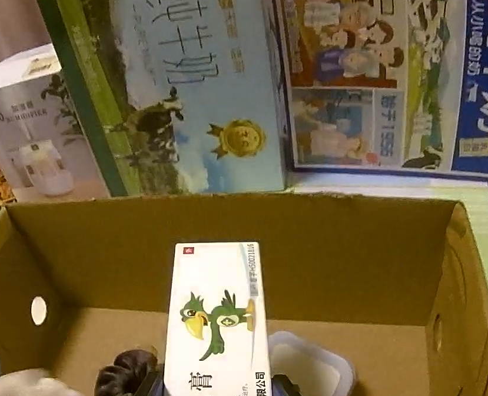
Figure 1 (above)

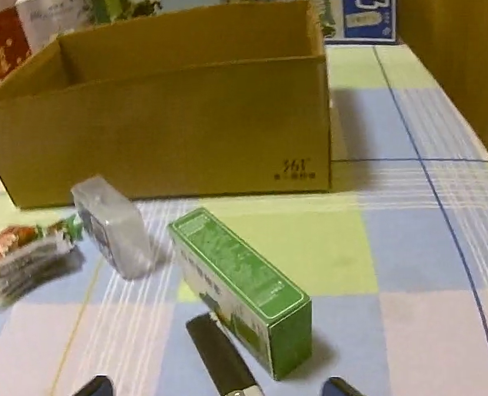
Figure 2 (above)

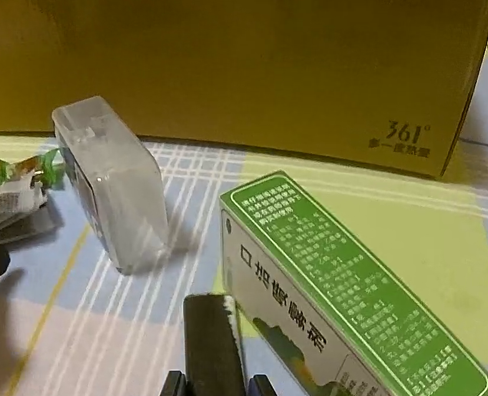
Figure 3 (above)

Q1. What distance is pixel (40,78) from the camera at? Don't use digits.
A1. two hundred sixty-two millimetres

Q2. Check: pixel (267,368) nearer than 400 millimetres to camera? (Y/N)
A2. Y

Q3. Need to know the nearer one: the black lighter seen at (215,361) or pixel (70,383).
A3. the black lighter seen at (215,361)

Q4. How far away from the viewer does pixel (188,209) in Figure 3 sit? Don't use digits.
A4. two hundred forty-three millimetres

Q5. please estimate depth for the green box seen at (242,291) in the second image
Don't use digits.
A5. two hundred forty-six millimetres

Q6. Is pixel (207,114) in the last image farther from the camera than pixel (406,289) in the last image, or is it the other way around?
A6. pixel (207,114) in the last image

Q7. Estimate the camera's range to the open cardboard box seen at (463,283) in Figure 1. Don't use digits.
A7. two hundred twenty-four millimetres

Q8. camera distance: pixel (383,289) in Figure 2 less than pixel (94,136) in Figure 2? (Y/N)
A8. Y

